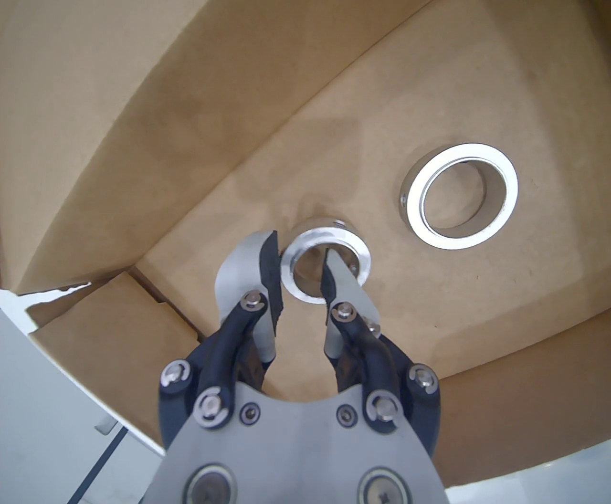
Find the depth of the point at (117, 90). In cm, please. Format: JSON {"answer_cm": 6.2}
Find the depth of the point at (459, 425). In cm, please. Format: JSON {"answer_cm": 13.7}
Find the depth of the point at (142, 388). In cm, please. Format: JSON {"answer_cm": 13.9}
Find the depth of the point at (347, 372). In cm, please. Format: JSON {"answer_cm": 7.7}
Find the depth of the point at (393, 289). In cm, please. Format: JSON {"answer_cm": 14.1}
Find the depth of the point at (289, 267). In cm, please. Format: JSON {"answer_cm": 11.7}
